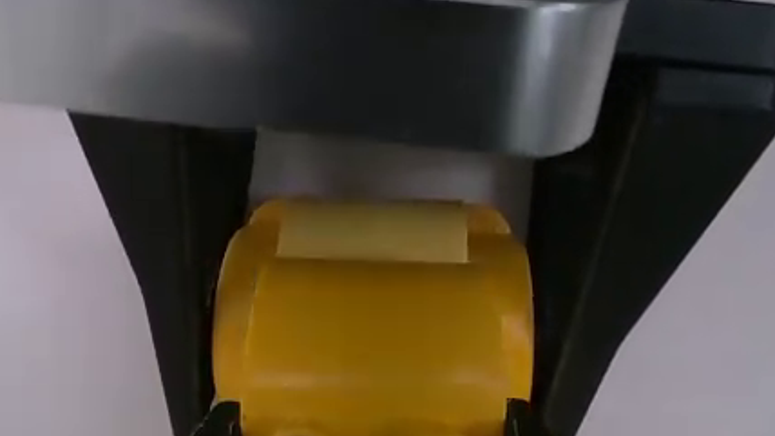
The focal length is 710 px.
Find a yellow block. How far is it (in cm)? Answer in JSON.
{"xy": [373, 351], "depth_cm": 8.6}
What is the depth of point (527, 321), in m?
0.099
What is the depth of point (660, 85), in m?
0.095
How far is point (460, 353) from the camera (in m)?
0.086
